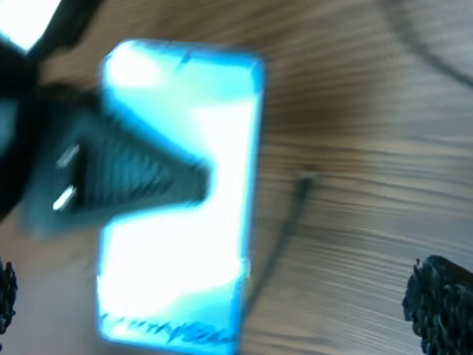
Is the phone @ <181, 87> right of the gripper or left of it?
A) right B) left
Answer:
B
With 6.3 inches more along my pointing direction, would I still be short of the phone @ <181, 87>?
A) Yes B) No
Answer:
B
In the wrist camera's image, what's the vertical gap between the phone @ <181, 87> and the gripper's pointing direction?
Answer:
0.3 inches up.
